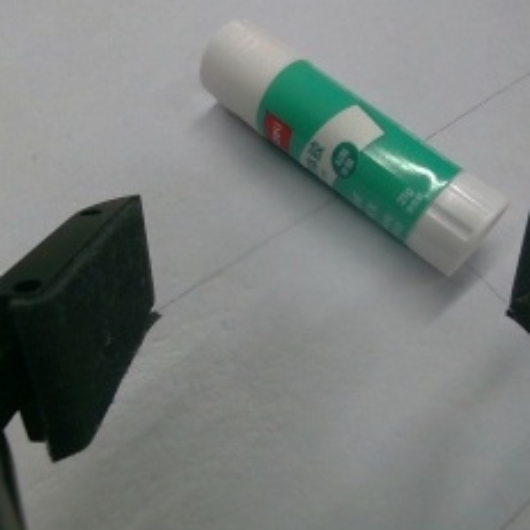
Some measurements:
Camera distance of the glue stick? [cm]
~12.3 centimetres

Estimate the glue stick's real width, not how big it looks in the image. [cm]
~2.3 centimetres

